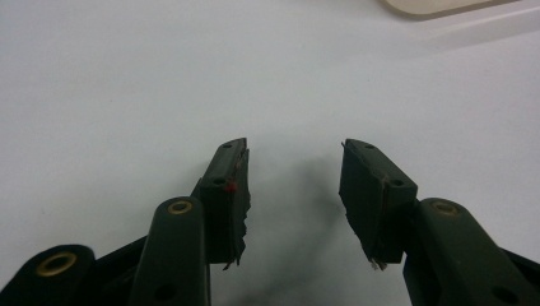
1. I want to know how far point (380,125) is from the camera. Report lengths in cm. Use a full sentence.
The distance between the lens and point (380,125) is 13.5 centimetres.
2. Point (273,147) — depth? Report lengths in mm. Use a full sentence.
Relative to the camera, point (273,147) sits at a depth of 125 millimetres.
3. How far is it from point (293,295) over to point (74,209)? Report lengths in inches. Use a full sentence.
The estimated distance from point (74,209) to point (293,295) is 3.3 inches.
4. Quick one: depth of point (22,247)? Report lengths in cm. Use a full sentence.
The z-distance from the camera to point (22,247) is 9.3 centimetres.
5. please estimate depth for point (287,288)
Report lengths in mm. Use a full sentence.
The distance from the camera to point (287,288) is 99 millimetres.
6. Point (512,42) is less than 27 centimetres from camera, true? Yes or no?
Yes.
